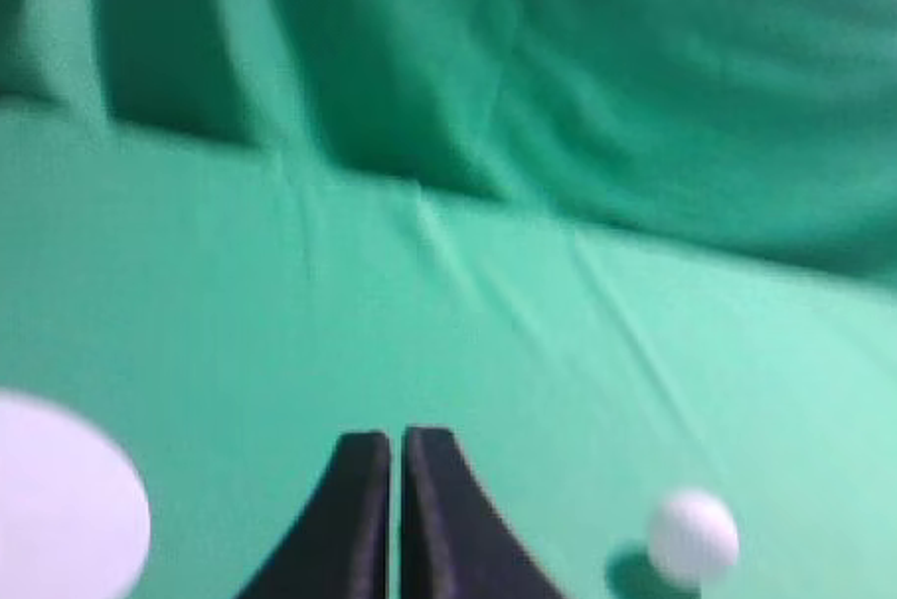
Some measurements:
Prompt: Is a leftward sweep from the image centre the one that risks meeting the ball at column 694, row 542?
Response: no

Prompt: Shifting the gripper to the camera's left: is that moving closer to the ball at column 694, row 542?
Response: no

